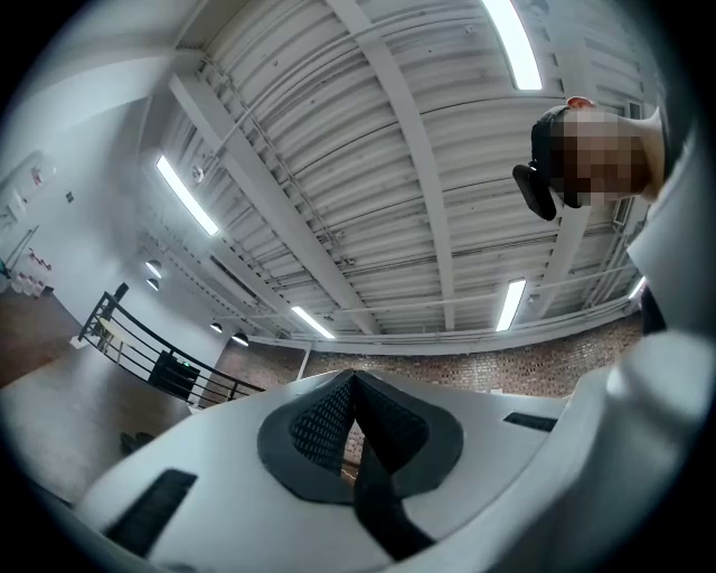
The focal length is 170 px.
Input: is the surface at [457, 363] more distant from the lens than the surface at [392, 321]
Output: no
Input: is the surface at [264, 260] more distant from the lens than the surface at [319, 229]
Output: yes
Input: is the surface at [432, 249] more distant from the lens than the surface at [274, 378]
Output: no
Input: Estimate the distance between the camera and the surface at [227, 188]. (in feet) A rough figure will do.
Output: 6 ft
Input: how far away is the surface at [264, 260] from the surface at [392, 321]
(in feet) A rough figure will do.
Output: 10 ft
